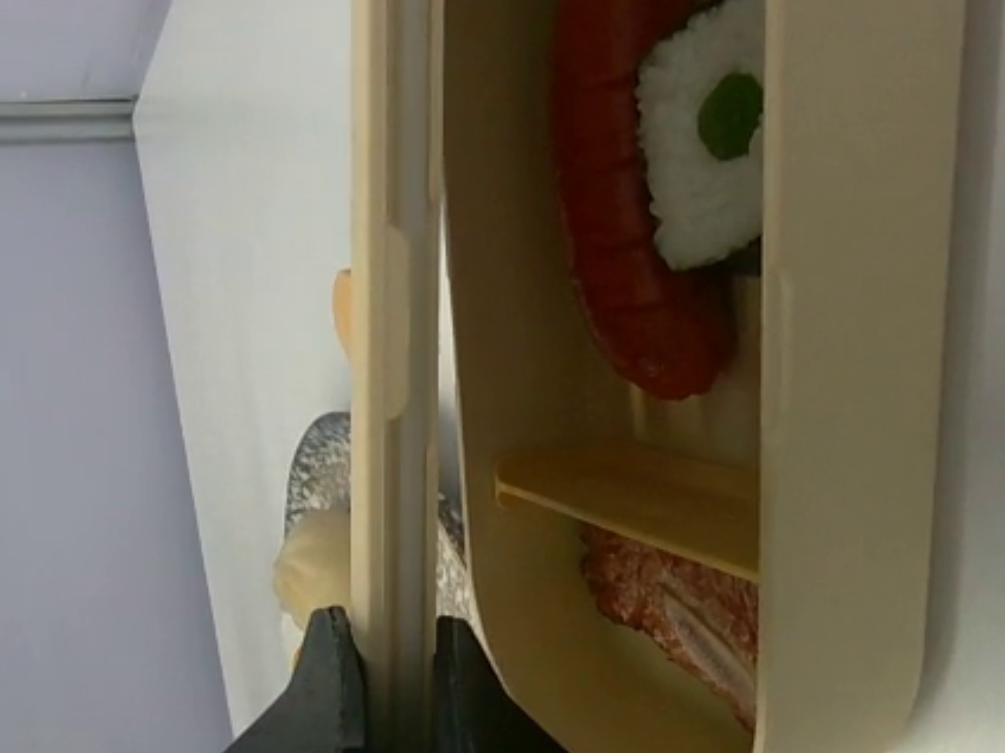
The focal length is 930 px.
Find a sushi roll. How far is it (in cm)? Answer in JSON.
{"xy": [700, 76], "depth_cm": 15.6}
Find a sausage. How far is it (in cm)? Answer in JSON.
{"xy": [657, 323], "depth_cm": 18.0}
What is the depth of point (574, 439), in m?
0.232
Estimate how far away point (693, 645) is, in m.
0.205
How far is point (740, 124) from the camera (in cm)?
15.0
